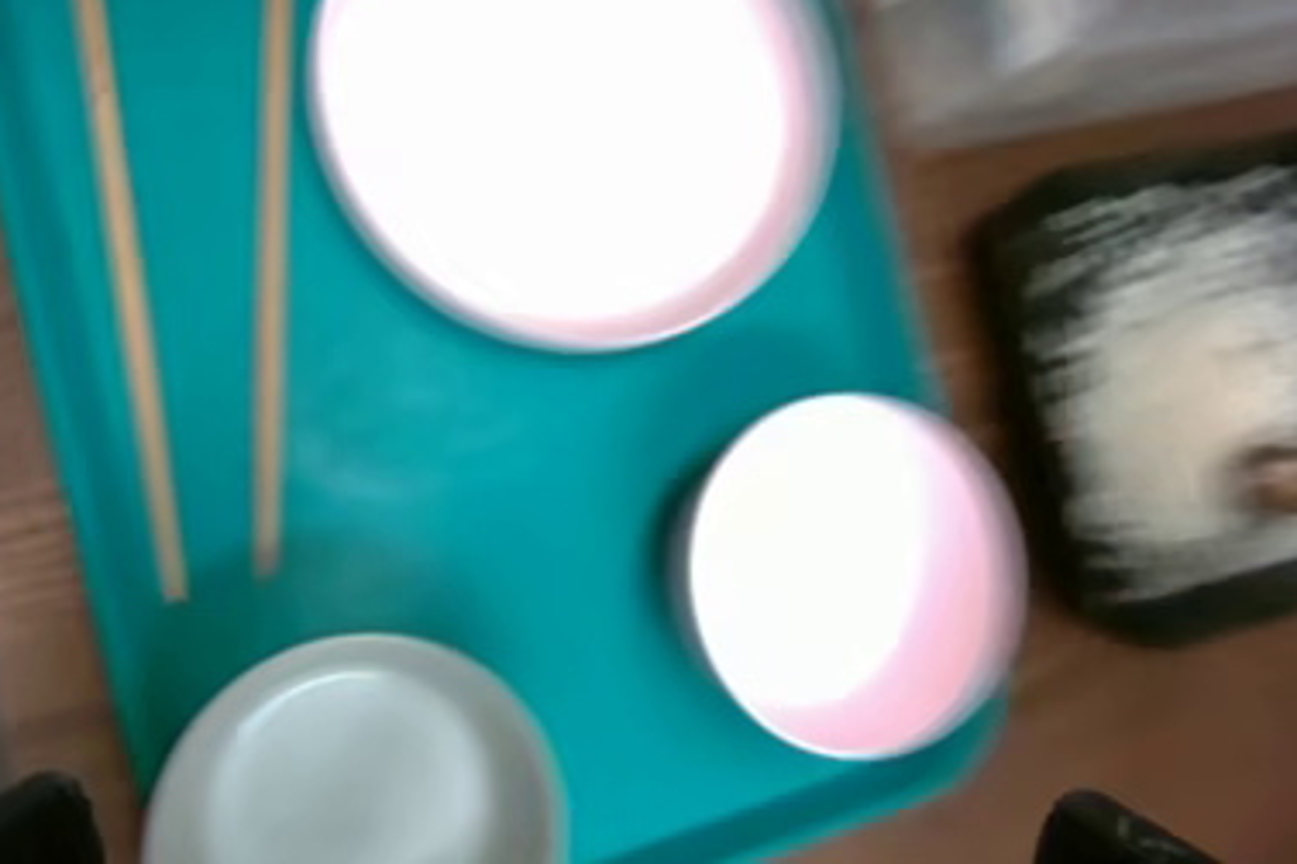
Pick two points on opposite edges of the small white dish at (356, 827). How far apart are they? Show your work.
Real span ≈ 12.0 cm
Edges: (146, 845), (562, 845)
Apparent span = 562 − 146 = 416 px
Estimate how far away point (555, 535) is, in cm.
39.7
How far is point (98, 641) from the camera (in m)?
0.36
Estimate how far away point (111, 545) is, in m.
0.35
